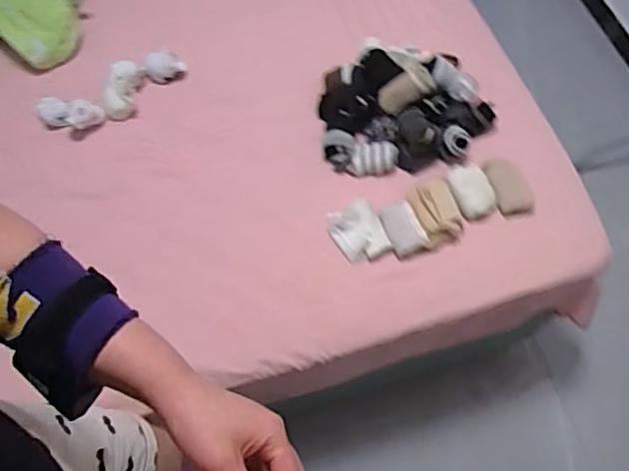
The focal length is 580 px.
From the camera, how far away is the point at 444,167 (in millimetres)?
1099

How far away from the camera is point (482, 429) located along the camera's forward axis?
1.655 metres

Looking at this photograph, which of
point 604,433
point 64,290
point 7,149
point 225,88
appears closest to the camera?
point 64,290

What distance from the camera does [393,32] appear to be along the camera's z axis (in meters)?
1.341

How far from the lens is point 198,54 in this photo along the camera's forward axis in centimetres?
128.2

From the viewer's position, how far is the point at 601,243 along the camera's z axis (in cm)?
105.3

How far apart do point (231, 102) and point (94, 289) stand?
0.822 m

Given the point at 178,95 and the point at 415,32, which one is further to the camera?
the point at 415,32

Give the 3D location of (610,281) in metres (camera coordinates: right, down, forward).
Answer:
(0.934, 0.147, 1.834)

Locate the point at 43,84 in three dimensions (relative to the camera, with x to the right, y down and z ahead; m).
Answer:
(-0.571, -0.319, 1.225)

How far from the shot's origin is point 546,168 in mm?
1123

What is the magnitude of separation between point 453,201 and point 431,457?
36.03 inches

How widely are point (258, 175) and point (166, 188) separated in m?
0.176

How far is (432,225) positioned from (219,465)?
0.716 metres

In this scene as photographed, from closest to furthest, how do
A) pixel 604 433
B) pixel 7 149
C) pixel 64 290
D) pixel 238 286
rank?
pixel 64 290 < pixel 238 286 < pixel 7 149 < pixel 604 433

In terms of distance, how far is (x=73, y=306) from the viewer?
1.436ft

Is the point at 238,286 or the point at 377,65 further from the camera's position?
the point at 377,65

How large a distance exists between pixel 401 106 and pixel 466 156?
16.1 centimetres

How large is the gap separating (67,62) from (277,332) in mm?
754

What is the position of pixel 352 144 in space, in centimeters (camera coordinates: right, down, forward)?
(7.3, -17.4, 110.9)

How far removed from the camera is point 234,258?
1.032 meters

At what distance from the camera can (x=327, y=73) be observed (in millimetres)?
1209

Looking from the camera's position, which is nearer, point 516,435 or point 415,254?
point 415,254
